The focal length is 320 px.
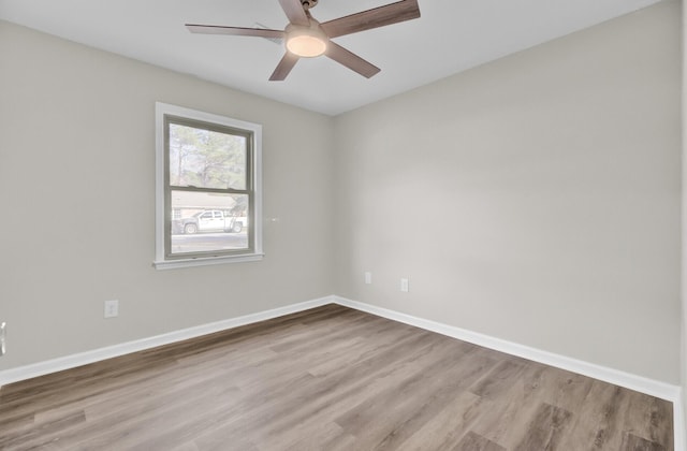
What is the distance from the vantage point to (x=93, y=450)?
5.18 ft

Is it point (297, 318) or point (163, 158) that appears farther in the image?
point (297, 318)

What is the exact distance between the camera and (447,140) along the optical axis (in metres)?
3.10

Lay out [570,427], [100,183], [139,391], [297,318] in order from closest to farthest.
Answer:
[570,427]
[139,391]
[100,183]
[297,318]

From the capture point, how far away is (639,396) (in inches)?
80.2

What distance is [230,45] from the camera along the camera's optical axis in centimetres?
255

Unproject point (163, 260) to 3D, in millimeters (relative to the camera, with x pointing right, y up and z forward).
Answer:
(-1615, -313, 2879)

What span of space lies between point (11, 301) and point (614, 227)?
13.7ft

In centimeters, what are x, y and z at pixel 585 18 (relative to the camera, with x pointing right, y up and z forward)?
(166, 142, 220)

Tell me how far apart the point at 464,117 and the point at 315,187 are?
193cm

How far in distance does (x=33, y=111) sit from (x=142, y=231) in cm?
110

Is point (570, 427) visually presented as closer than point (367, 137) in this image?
Yes

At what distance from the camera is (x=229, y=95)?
331 cm

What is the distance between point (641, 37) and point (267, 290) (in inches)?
148

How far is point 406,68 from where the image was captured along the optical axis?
292cm

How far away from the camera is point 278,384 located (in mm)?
2201

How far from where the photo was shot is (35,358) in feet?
7.60

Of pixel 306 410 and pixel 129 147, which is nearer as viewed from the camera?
pixel 306 410

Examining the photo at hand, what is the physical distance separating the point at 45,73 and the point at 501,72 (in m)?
3.55

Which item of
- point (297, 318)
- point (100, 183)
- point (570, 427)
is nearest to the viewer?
point (570, 427)

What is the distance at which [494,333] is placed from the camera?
279 cm

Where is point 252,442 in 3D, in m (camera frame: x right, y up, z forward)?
(-0.46, -1.11, 1.64)

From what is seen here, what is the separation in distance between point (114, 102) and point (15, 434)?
7.55 ft
